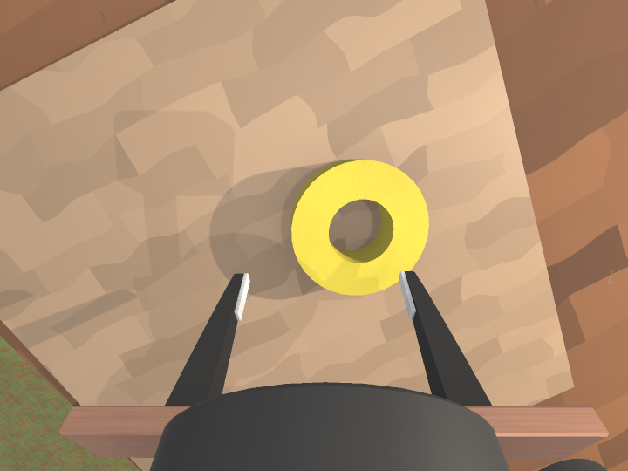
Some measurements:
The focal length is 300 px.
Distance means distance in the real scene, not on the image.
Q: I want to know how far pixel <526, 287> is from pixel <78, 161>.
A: 25.6 cm
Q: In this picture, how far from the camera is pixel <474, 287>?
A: 18.0 cm
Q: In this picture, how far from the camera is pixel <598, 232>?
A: 18.0 cm
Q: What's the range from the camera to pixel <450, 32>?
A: 13.9 cm
